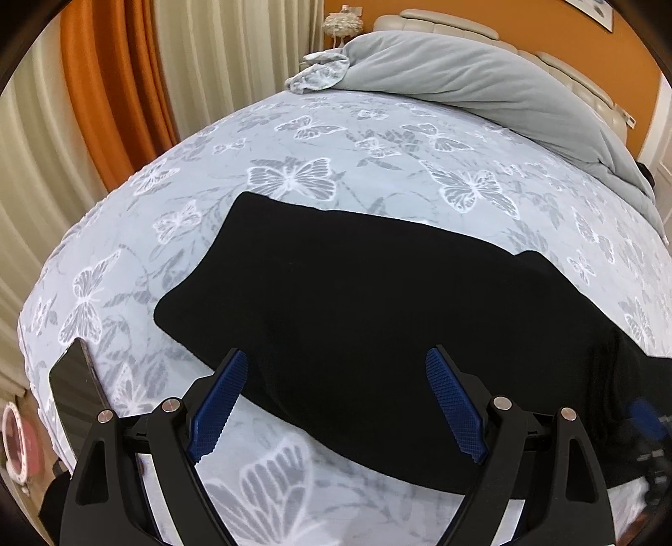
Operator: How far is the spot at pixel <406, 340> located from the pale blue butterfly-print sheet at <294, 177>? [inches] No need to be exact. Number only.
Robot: 10
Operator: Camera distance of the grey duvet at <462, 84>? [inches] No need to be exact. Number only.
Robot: 21
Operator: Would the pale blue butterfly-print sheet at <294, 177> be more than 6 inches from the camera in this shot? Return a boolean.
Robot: True
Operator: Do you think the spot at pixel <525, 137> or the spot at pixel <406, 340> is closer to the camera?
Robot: spot at pixel <406, 340>
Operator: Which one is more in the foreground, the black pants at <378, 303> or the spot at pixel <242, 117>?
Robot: black pants at <378, 303>
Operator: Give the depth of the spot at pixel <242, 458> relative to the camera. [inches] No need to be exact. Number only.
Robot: 5
